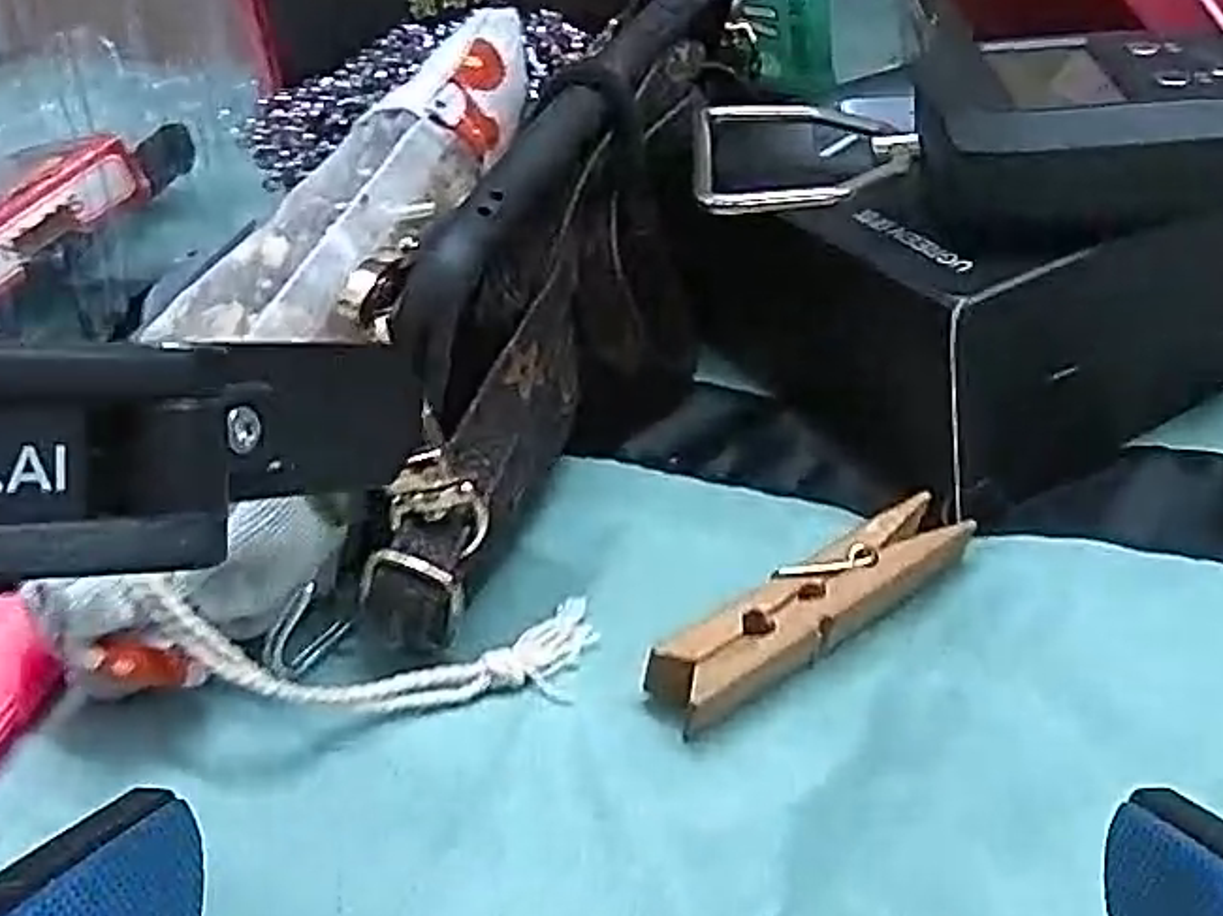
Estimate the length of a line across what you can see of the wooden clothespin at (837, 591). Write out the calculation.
Real size ≈ 5.7 cm
Edges: (652, 706), (953, 521)
Size in pixels = √((953 - 652)² + (706 - 521)²) = 353 px
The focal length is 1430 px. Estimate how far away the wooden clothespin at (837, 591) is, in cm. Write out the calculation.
Distance from the camera = focal length · real size / size in pixels = 1430 · 5.7 / 353 = 23.1 cm
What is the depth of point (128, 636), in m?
0.208
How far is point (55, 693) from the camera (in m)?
0.235
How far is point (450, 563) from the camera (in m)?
0.221
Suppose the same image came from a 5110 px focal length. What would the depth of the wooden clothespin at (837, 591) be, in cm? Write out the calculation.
Distance from the camera = focal length · real size / size in pixels = 5110 · 5.7 / 353 = 82.5 cm
